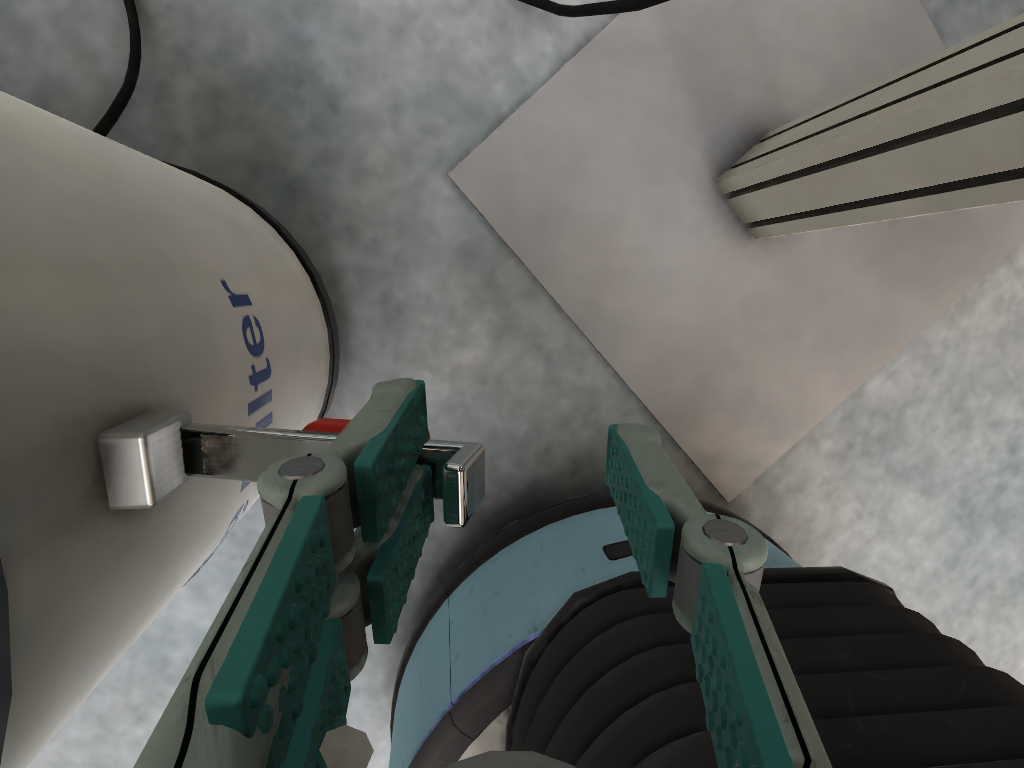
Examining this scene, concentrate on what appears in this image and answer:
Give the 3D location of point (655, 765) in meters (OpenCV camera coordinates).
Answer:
(0.064, 0.169, 0.227)

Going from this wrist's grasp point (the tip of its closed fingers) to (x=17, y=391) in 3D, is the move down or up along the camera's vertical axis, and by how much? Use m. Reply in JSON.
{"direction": "up", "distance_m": 0.024}

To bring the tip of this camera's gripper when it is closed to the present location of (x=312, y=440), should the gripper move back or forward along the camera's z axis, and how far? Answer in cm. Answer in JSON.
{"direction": "forward", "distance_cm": 2.8}

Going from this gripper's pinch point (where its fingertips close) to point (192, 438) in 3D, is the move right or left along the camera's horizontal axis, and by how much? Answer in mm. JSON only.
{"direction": "left", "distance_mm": 106}

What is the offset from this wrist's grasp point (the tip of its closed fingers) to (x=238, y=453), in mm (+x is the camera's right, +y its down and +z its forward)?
(-89, -3, 34)

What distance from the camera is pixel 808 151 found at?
409mm

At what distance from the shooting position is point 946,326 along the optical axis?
626 millimetres

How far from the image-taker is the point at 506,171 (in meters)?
0.519

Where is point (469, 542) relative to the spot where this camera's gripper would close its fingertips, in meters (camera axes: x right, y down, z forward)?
(-0.051, 0.159, 0.465)

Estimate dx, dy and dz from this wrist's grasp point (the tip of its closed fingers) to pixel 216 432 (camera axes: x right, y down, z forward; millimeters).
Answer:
(-97, -10, 35)

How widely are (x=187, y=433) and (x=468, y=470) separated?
10.0cm

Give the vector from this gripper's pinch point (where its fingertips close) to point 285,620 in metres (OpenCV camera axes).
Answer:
(-0.029, 0.003, -0.069)

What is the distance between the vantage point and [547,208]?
1.742ft

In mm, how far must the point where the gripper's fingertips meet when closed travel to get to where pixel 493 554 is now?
406

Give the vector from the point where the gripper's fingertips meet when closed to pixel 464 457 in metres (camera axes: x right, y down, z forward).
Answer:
(-0.014, -0.006, 0.007)

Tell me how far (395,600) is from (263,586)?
0.176ft

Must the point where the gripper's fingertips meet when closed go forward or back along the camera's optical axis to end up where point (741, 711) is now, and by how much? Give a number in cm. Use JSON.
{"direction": "back", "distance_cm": 6.6}

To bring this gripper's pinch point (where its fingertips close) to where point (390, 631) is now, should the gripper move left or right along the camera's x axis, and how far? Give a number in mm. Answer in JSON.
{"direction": "left", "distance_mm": 27}

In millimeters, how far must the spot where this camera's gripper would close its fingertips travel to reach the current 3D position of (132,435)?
114
